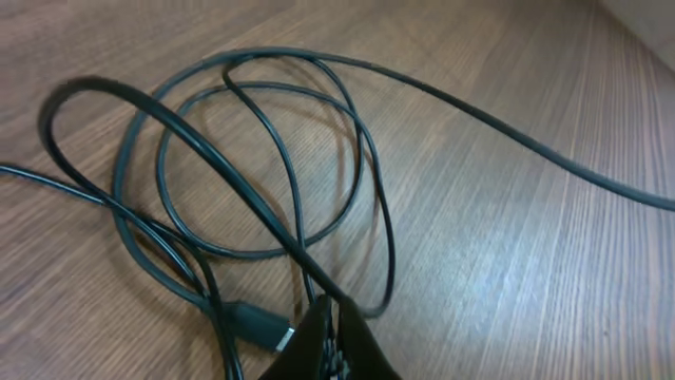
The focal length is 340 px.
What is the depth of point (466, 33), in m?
0.35
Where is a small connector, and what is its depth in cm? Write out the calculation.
Position in the image: (258, 326)
Edge pixels: (248, 342), (261, 310)
Span in the image = √((261 - 248)² + (342 - 310)²) = 35 px
Actual span ≈ 1.4 cm
Distance = focal length · actual span / span in the image = 340 · 1.4 / 35 = 13.6 cm
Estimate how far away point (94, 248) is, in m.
0.14
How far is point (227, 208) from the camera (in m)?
0.17
